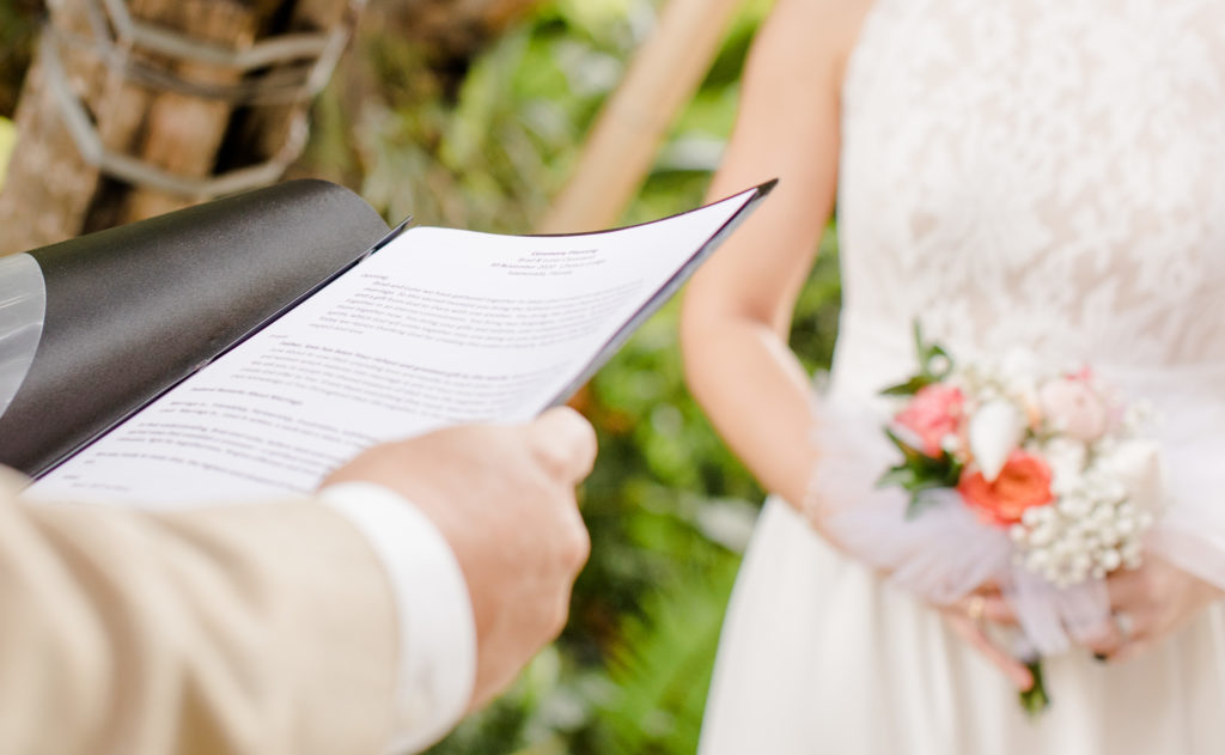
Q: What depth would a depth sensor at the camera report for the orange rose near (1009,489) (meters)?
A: 0.806 metres.
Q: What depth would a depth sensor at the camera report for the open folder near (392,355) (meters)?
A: 0.577 metres.
